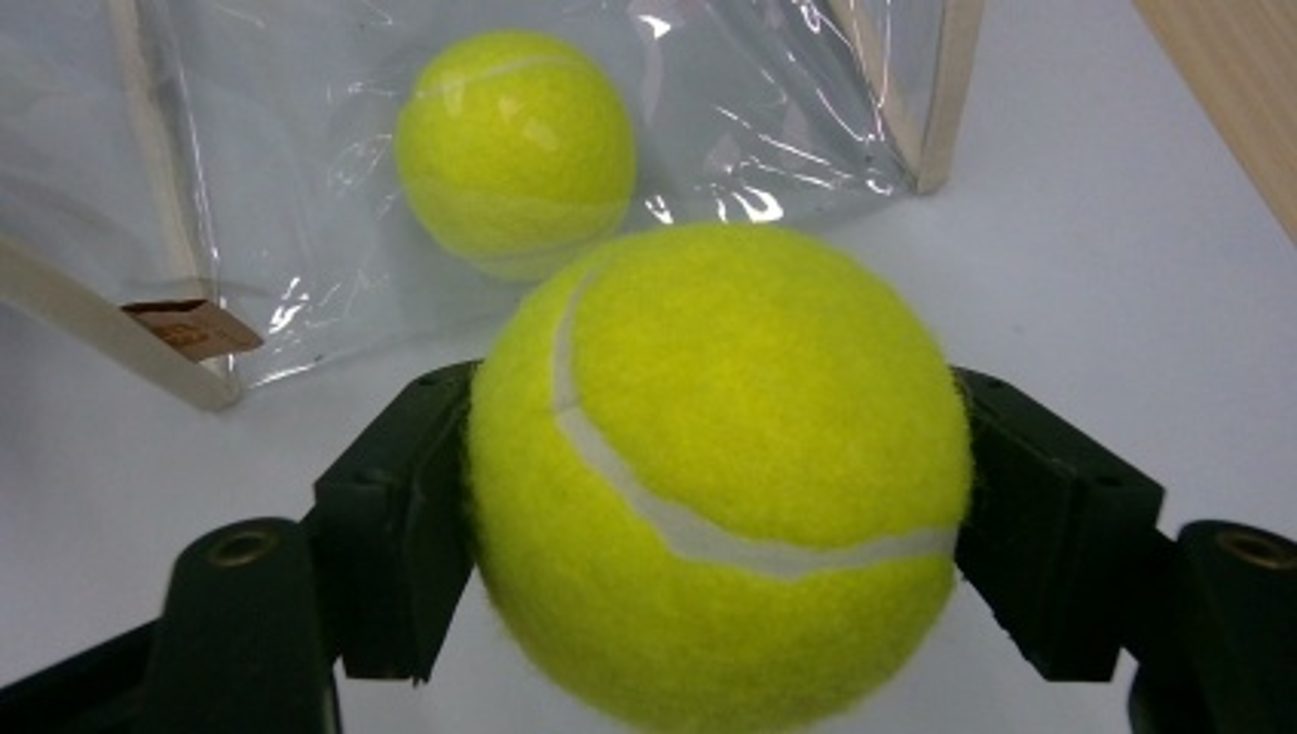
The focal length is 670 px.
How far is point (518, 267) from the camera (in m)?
0.18
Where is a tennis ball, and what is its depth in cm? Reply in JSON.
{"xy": [723, 466], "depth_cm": 6.6}
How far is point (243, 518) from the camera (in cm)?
19.4
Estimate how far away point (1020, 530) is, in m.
0.07
